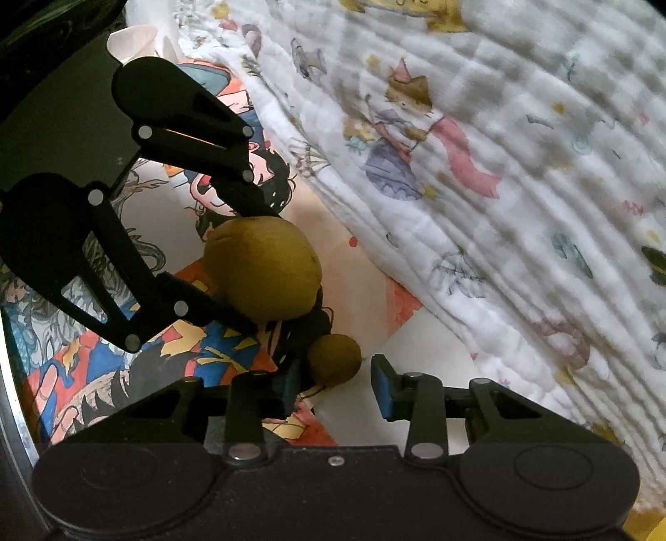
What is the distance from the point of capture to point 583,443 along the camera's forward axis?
4.5 centimetres

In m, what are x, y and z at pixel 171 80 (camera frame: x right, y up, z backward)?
(-0.086, 0.107, -0.118)

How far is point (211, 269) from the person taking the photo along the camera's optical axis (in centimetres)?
15.3

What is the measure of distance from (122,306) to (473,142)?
8.44 inches

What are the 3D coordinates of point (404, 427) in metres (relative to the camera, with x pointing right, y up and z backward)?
(0.039, -0.080, -0.162)

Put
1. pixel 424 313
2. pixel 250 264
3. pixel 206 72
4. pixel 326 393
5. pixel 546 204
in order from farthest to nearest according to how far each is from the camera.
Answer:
pixel 206 72 → pixel 424 313 → pixel 326 393 → pixel 250 264 → pixel 546 204

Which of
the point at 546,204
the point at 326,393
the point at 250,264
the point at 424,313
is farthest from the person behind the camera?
the point at 424,313

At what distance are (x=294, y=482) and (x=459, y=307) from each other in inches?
6.08

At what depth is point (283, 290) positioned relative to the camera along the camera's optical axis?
14.6cm

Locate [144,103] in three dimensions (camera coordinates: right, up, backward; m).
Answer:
(-0.092, 0.088, -0.108)

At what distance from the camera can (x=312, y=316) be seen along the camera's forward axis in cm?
18.3

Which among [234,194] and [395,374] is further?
[234,194]

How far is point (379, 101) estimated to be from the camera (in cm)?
13.7

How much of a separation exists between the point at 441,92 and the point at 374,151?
6.0 cm

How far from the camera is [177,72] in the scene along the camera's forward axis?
4.72 inches

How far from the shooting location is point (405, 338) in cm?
18.6

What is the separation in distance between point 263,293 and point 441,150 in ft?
0.35

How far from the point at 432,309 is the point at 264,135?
18.7 centimetres

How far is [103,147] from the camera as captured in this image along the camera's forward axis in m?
0.10

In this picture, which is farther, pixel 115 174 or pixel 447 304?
pixel 447 304

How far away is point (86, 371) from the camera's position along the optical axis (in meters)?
0.14

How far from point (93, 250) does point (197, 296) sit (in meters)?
0.12

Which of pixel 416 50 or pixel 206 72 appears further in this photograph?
pixel 206 72
